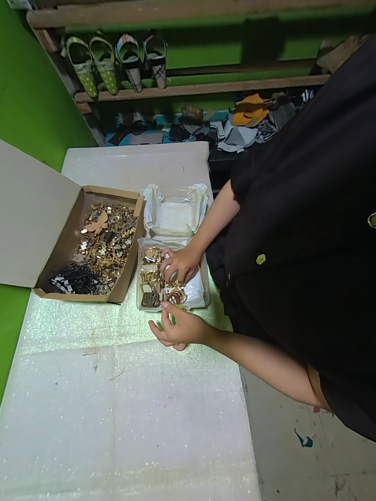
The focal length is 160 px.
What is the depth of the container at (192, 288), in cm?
46.5
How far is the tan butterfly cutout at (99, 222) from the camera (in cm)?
52.1
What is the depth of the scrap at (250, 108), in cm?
84.4
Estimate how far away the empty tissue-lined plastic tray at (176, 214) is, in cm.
54.8
